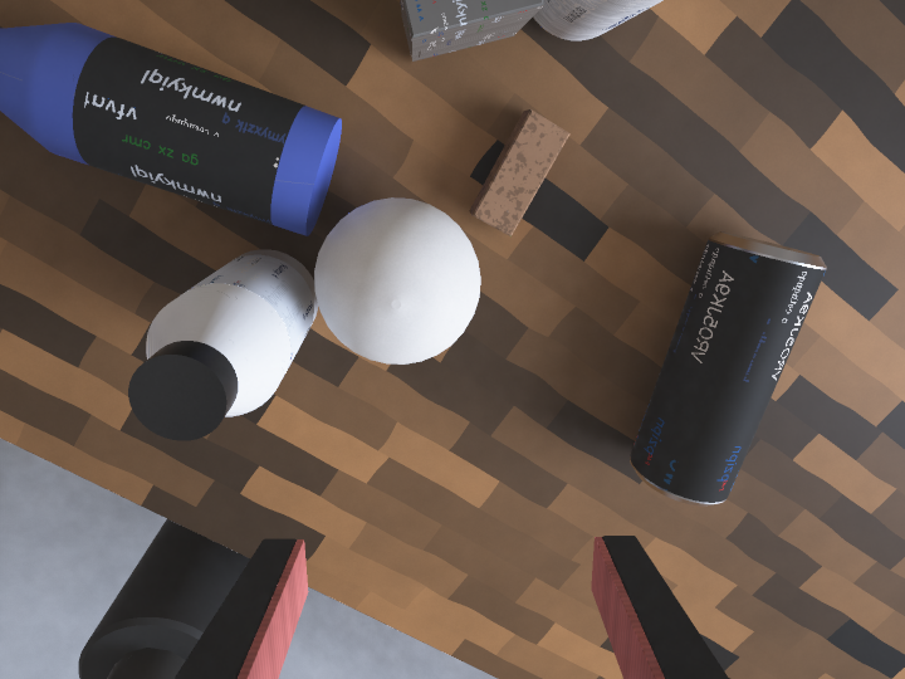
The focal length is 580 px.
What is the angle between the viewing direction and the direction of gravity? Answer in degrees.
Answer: About 20°.
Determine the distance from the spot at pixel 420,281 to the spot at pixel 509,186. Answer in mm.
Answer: About 75 mm.
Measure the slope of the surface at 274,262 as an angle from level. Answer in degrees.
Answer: About 90°.
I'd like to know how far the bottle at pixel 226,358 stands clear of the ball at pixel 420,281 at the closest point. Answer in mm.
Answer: About 8 mm.
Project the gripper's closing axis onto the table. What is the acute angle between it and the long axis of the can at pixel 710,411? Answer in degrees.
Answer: About 77°.
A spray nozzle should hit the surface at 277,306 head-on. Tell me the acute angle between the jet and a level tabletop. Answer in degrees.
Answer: About 0°.
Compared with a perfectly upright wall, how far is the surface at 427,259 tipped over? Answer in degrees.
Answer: About 54°.
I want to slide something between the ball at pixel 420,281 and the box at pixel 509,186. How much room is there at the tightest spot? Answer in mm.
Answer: About 11 mm.
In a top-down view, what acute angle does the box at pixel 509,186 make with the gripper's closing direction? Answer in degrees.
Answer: About 61°.
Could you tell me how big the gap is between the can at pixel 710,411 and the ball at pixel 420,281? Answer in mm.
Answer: About 107 mm.
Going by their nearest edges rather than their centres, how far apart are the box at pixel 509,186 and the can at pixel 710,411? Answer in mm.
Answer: About 86 mm.
